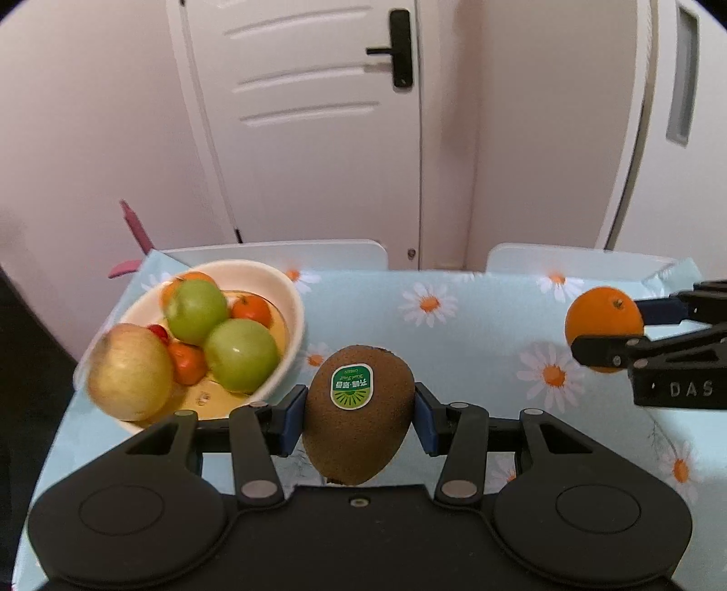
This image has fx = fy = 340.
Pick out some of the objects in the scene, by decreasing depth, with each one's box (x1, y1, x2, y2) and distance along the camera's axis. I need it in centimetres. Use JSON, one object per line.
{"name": "white door", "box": [186, 0, 420, 269], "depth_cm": 105.0}
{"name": "white chair", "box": [163, 240, 388, 272], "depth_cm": 34.0}
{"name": "white bowl", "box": [119, 260, 304, 433], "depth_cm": 31.6}
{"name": "white chair", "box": [486, 243, 675, 281], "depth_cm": 31.6}
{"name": "small red fruit", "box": [147, 324, 169, 346], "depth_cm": 27.2}
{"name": "green apple", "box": [164, 280, 229, 346], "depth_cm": 23.1}
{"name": "green apple", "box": [204, 319, 279, 394], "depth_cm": 22.2}

